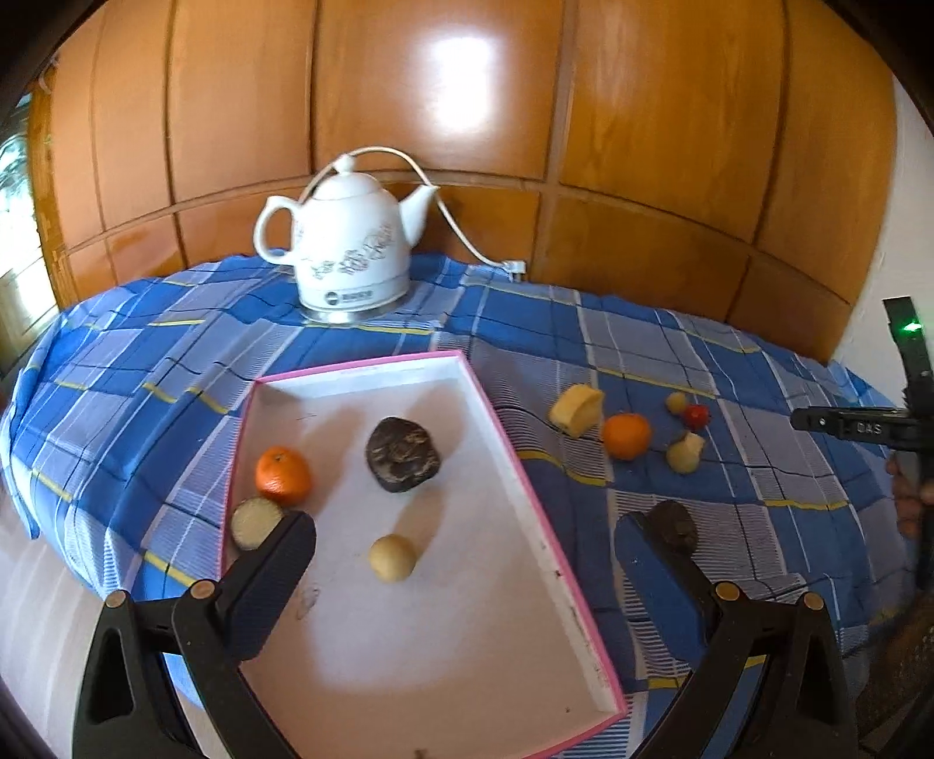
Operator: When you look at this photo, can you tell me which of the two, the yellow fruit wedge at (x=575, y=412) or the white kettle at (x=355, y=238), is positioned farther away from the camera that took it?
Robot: The white kettle is more distant.
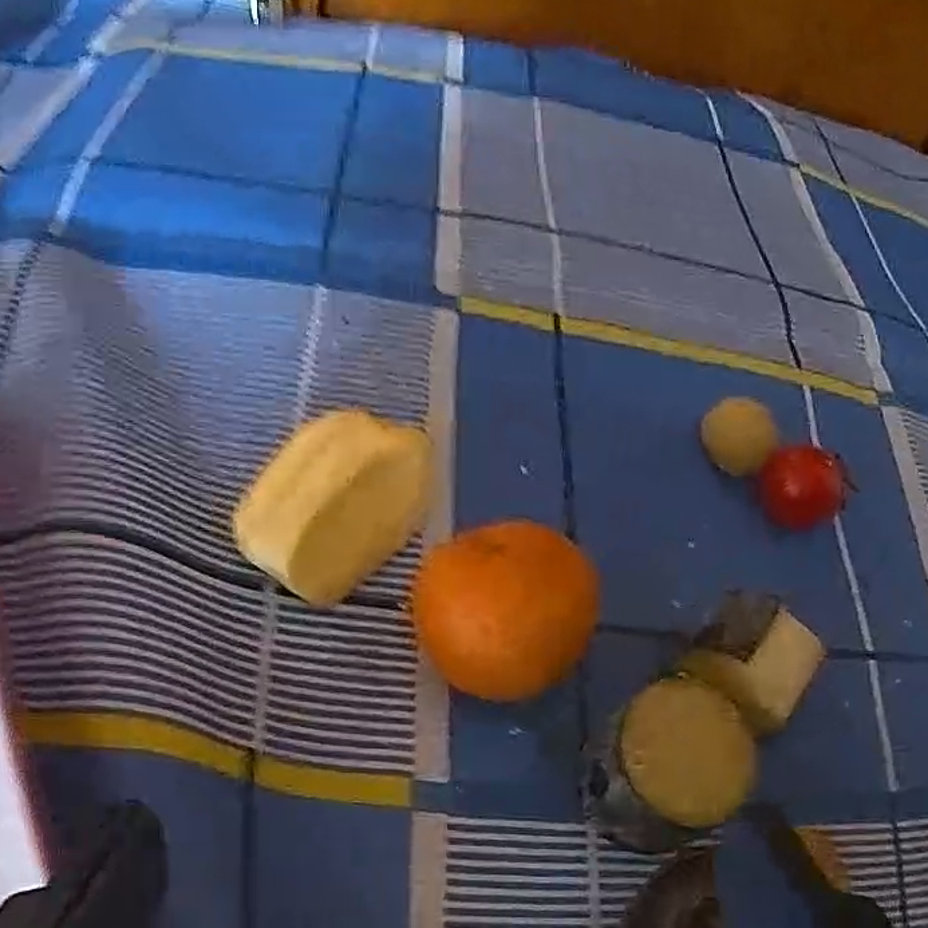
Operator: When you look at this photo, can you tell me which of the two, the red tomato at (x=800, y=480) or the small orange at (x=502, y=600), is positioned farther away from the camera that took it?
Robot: The red tomato is more distant.
